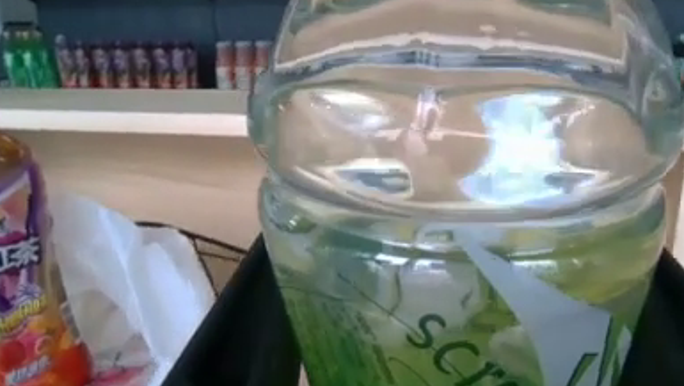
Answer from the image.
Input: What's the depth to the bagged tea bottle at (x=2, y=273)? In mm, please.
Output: Approx. 396 millimetres.
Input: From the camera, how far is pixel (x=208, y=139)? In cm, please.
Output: Approx. 64.5 centimetres.
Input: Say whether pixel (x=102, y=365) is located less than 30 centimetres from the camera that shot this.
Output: No.
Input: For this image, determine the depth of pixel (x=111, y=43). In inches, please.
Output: Approx. 80.4 inches.
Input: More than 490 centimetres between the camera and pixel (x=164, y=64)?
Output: No.
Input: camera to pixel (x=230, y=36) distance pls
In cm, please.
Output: Approx. 213.3 centimetres.
